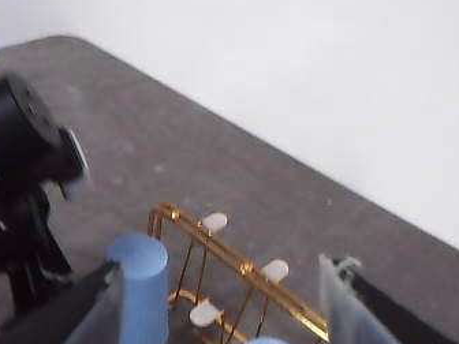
Query: Quick one: depth of the blue cup at 140,254, in millimetres? A rough figure will do. Say it as you would aloud.
Result: five hundred fifty-four millimetres
Query: left or right of the jaws: the blue cup at 140,254
Result: left
